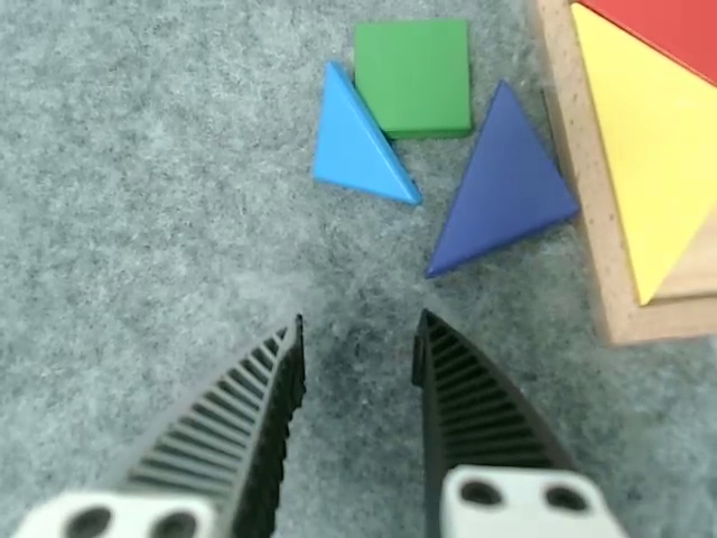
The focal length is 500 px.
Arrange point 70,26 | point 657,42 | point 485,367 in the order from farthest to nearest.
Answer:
1. point 70,26
2. point 657,42
3. point 485,367

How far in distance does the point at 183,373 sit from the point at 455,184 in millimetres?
101

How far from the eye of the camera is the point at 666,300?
141 millimetres

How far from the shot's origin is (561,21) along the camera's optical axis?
0.161 meters

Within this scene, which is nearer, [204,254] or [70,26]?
[204,254]

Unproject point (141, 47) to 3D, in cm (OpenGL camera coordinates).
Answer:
(-7.5, 7.9, -17.7)

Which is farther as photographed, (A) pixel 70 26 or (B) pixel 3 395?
(A) pixel 70 26

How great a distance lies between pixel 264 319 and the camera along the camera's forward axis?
0.153 meters

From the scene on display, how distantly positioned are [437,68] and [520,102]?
0.029m

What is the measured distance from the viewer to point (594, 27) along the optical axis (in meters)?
0.160

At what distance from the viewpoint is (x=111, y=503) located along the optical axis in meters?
0.071

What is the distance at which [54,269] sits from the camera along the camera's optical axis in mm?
164

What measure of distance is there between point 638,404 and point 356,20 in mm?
149

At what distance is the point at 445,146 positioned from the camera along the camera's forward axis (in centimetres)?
16.1

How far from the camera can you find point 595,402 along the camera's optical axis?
0.468ft

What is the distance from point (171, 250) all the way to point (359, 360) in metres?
0.069

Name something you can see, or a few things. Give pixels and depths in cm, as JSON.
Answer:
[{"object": "green square", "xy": [413, 76], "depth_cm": 15.8}, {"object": "dark blue triangle", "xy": [503, 185], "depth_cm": 14.9}, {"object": "light blue triangle", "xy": [356, 147], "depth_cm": 15.0}]

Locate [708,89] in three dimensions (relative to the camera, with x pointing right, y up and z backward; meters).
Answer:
(0.106, 0.056, -0.153)
